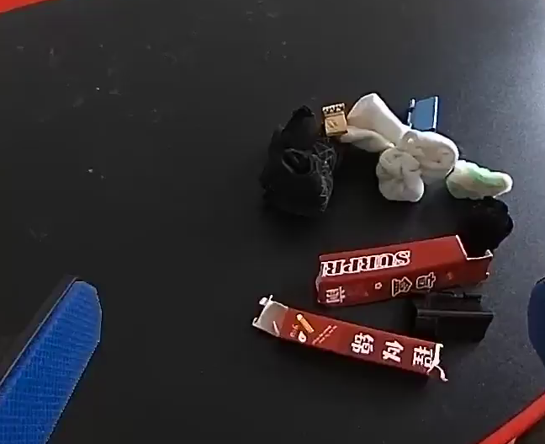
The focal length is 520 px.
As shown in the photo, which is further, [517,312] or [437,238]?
[437,238]

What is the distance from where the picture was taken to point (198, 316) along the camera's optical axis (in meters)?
0.25

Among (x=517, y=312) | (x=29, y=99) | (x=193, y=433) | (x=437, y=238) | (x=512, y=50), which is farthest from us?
(x=512, y=50)

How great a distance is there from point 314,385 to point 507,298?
0.378ft

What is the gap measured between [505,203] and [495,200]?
0.03 m

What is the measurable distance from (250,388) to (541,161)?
24.0 cm

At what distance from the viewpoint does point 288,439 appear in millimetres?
218

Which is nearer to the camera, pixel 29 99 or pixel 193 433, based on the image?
pixel 193 433

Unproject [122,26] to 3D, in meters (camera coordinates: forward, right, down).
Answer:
(0.374, -0.121, -0.149)

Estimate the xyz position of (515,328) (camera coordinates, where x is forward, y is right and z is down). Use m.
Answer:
(0.249, 0.126, 0.060)

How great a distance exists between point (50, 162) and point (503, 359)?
0.28 metres

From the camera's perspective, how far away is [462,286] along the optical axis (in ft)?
0.86

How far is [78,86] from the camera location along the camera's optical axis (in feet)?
1.09

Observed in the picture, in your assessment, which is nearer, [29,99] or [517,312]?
[517,312]

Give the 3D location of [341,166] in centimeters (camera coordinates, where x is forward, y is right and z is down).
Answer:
(30.6, 4.1, -3.3)

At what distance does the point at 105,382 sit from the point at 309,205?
136mm

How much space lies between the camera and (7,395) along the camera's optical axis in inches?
3.07

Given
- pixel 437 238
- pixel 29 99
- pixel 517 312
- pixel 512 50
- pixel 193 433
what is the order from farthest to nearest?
pixel 512 50, pixel 29 99, pixel 437 238, pixel 517 312, pixel 193 433

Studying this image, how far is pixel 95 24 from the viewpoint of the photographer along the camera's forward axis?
1.230 ft

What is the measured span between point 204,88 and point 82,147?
92 mm

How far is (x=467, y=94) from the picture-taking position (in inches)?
13.75

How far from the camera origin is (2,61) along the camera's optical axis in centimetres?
34.5

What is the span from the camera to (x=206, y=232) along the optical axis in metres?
0.28
